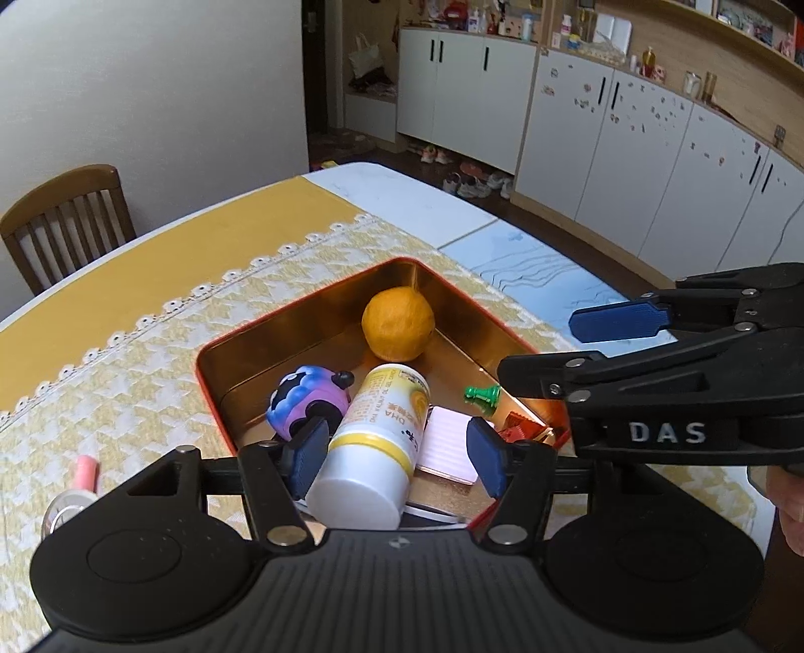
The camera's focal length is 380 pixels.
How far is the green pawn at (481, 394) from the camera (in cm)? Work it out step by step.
Real span ≈ 2.6 cm
Opposite edges: (464, 391), (499, 397)
Span in the image = √((499 − 464)² + (397 − 391)²) = 36 px
Depth = focal length × real span ÷ span in the image = 380 × 2.6 ÷ 36 = 27.4 cm
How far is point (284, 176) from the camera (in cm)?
124.5
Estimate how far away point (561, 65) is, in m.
1.373
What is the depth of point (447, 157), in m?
2.353
